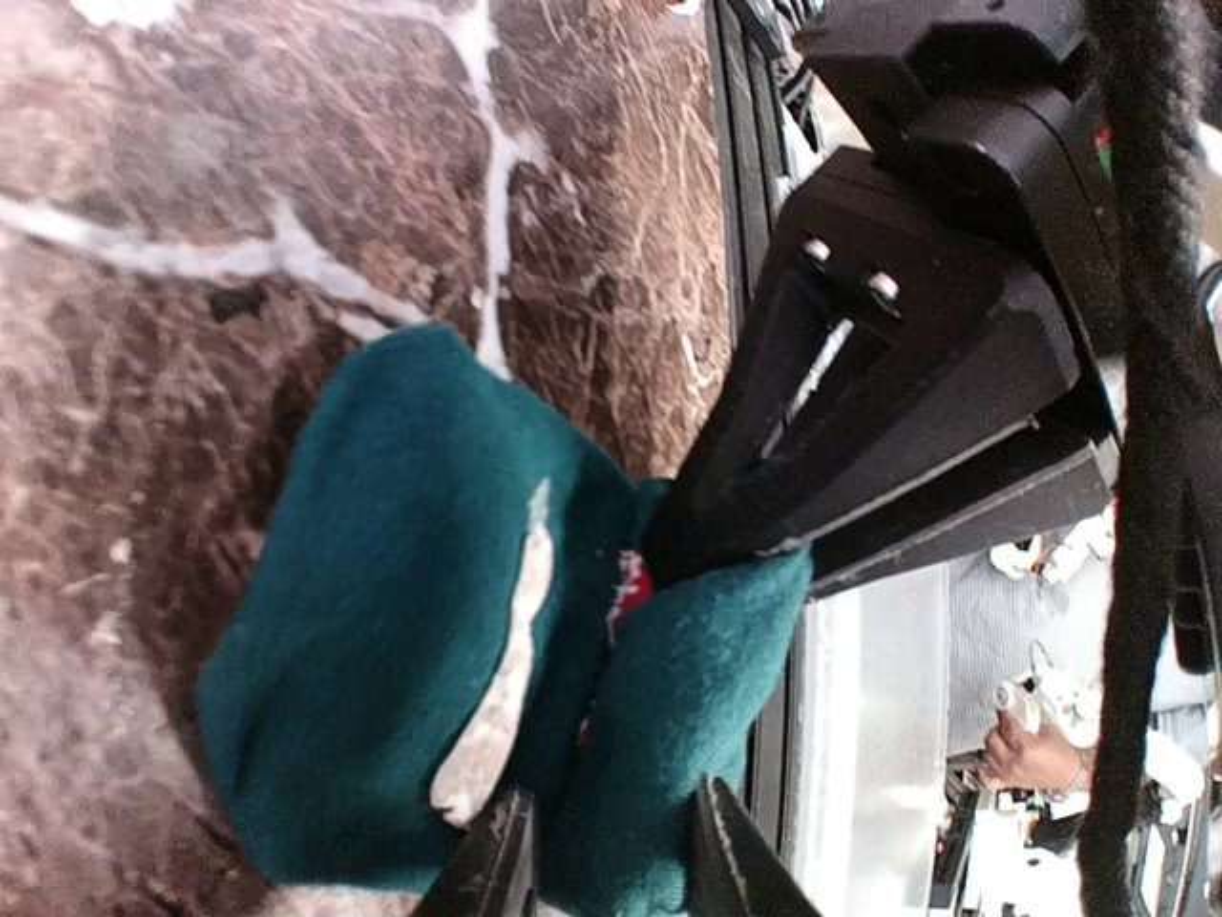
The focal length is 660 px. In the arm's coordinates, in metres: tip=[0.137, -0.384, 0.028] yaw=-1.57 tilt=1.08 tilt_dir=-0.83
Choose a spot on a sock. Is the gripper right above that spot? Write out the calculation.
Sock: at (392, 633)
Going straight down, the gripper lands at: (609, 802)
Offset right in the picture ≈ -0.033 m
Offset up in the picture ≈ 0.027 m
Picture right, in the arm's axes = (cos(yaw), sin(yaw)) = (cos(-1.57), sin(-1.57)) = (0.001, -1.000)
Picture up, in the arm's axes = (-sin(yaw), cos(yaw)) = (1.000, 0.001)
Move = offset right * picture right + offset up * picture up = -0.033 * (0.001, -1.000) + 0.027 * (1.000, 0.001) = (0.027, 0.033) m
Target = tip + move = (0.137, -0.384) + (0.027, 0.033) = (0.164, -0.351) m
Distance to move = sqrt(0.027^2 + 0.033^2) = 0.043 m
Lined up (within 0.02 m)? 0.043 >= 0.02, so no
